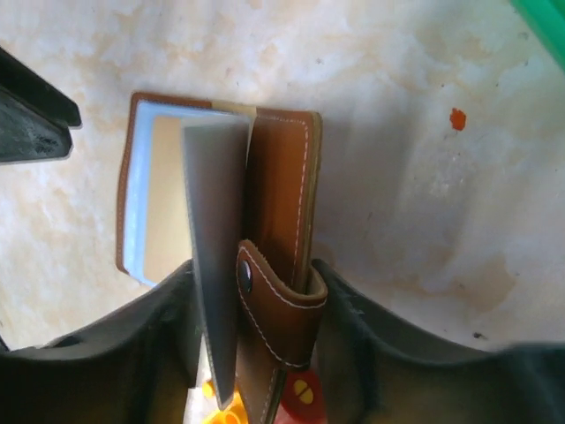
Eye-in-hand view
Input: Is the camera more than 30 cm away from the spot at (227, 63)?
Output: No.
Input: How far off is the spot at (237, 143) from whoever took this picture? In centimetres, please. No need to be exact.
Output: 12 cm.
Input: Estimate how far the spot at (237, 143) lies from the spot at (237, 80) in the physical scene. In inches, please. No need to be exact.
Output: 2 in.
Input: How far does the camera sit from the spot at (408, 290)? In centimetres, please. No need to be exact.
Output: 14 cm.
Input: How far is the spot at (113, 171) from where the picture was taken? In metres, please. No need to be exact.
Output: 0.23 m.
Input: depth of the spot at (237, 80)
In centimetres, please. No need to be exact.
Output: 17 cm.
